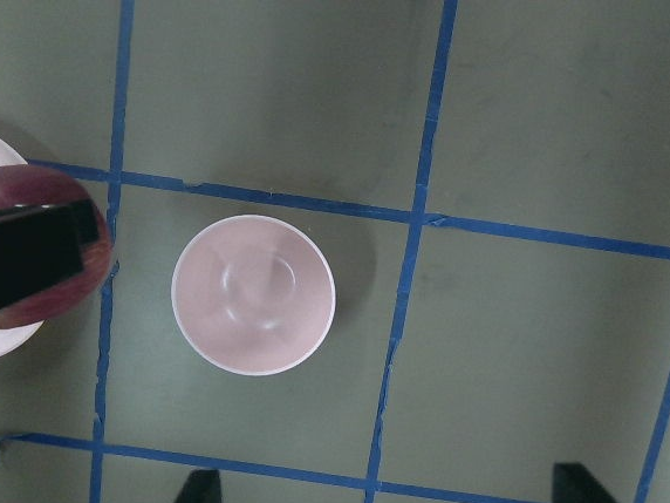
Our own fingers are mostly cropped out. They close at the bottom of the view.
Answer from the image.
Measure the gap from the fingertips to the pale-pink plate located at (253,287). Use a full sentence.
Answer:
Right now, the pale-pink plate located at (253,287) is 304 millimeters from the gripper tips.
